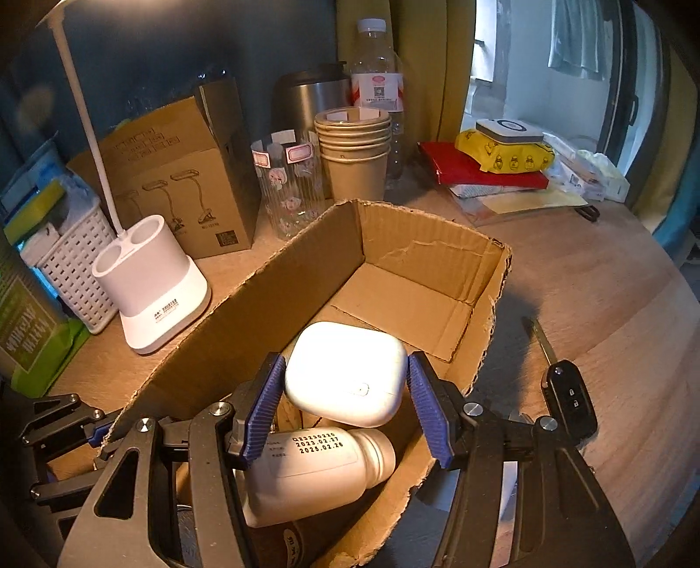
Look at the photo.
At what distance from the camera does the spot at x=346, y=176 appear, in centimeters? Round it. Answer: 24 centimeters.
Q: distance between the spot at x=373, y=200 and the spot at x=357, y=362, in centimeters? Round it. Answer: 20 centimeters.
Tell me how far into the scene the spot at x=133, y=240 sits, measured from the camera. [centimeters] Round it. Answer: 20 centimeters.
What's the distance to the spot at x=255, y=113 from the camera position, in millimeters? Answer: 260 millimeters.
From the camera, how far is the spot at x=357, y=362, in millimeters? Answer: 107 millimeters.
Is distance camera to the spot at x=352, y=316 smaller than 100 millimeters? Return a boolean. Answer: False
